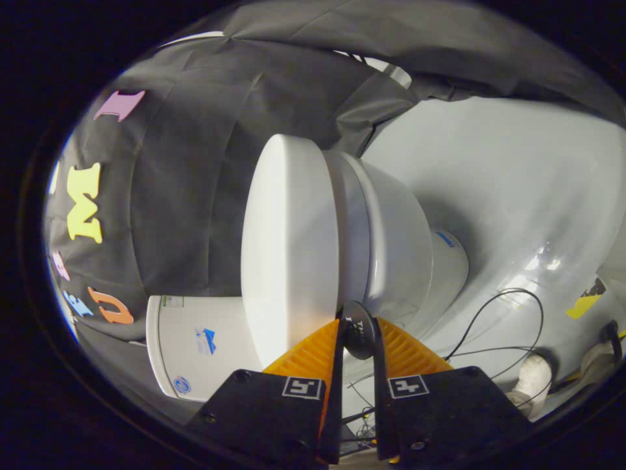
range to pixel (527, 285)	198 millimeters
further back: pixel (210, 361) or pixel (234, 309)	pixel (234, 309)
estimated depth of pixel (240, 311)	443 millimeters
camera depth of pixel (216, 133)	655 millimeters
